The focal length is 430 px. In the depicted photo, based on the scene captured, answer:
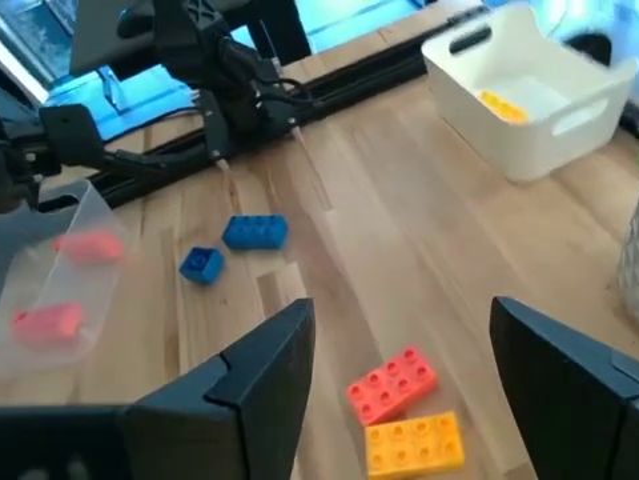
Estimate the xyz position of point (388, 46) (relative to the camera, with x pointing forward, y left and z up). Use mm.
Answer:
(663, -108, 302)

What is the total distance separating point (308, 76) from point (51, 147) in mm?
416

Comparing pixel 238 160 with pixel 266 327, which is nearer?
pixel 266 327

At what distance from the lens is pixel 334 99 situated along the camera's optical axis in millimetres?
589

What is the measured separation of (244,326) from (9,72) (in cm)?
340.6

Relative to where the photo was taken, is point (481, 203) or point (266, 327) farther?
point (481, 203)

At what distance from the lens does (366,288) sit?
0.40 metres

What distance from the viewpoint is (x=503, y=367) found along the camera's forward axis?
93 millimetres

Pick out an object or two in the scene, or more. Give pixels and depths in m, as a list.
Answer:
- red block (392, 380): 0.316 m
- yellow block (414, 440): 0.285 m

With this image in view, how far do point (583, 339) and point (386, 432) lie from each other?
247 millimetres

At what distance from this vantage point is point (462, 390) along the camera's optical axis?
12.33 inches

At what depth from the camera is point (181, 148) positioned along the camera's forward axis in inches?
24.98

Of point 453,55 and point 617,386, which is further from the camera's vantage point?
point 453,55

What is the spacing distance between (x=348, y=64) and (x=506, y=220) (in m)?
0.39

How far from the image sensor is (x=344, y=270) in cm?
42.0

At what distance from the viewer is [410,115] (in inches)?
21.29

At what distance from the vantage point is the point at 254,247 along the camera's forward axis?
1.554 feet

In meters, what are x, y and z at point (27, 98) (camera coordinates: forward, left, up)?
(3.073, 1.933, 0.944)
